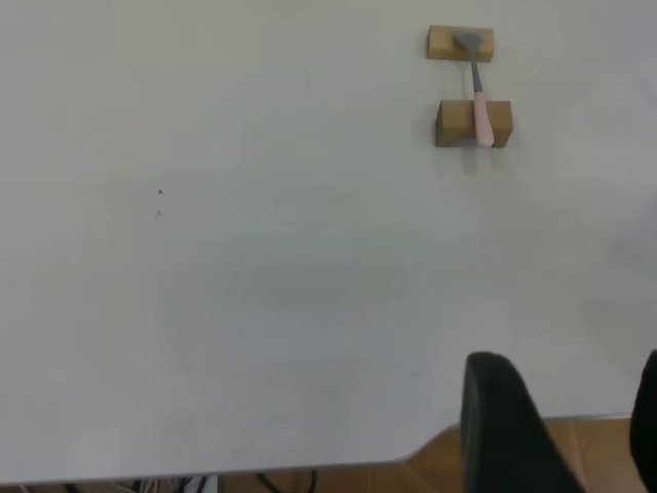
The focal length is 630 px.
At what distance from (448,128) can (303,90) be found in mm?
142

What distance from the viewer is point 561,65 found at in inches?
23.26

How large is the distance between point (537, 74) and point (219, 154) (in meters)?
0.30

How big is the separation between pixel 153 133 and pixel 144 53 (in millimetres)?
92

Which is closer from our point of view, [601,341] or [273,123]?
[601,341]

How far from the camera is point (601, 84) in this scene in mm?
581

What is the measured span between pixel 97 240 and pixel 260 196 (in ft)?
0.45

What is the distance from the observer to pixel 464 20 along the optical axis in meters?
0.61

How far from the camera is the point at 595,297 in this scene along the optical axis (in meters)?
0.49

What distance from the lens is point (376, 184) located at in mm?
536

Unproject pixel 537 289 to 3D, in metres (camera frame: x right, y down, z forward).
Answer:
(0.158, 0.028, 0.495)

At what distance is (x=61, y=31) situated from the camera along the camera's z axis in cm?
61.1

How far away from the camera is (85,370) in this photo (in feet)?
1.54

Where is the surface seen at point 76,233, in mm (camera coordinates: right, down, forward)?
(-211, -16, 517)

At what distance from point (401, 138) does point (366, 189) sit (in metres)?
0.06

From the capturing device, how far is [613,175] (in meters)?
0.54

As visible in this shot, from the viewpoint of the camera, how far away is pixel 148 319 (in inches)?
19.10

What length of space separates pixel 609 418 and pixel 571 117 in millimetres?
265

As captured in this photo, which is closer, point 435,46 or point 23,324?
point 23,324

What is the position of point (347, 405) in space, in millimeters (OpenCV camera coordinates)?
(9, 110, 457)
